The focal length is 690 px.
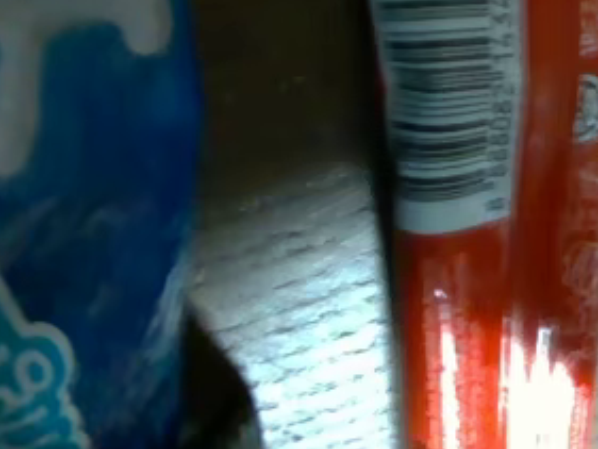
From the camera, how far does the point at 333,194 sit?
0.279 ft

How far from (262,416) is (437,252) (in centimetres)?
3.7

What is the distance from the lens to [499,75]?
0.072m

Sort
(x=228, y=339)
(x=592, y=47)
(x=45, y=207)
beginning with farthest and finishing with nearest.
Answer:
(x=228, y=339), (x=592, y=47), (x=45, y=207)

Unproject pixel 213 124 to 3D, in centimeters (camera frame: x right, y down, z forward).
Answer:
(-0.9, -1.1, 8.0)

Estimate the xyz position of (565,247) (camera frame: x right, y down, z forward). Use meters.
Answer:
(0.033, 0.003, 0.082)

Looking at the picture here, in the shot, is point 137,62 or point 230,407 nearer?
point 137,62

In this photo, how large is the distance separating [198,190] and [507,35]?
0.039 metres

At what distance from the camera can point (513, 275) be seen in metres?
0.083

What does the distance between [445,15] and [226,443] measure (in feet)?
0.178

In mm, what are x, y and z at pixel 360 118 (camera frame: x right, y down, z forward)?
(7, -12, 81)

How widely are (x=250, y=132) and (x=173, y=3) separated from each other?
0.028 meters

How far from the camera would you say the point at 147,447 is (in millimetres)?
74

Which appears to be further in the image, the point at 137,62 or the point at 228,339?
the point at 228,339

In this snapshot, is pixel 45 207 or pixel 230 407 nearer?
pixel 45 207

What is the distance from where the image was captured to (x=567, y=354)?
0.089 m

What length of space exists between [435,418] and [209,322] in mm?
33

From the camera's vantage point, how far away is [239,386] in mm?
96

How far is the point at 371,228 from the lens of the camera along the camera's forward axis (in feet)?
0.288

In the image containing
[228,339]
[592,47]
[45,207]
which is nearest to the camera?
[45,207]

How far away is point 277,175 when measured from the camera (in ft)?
0.273

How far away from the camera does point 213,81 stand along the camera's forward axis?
0.255ft
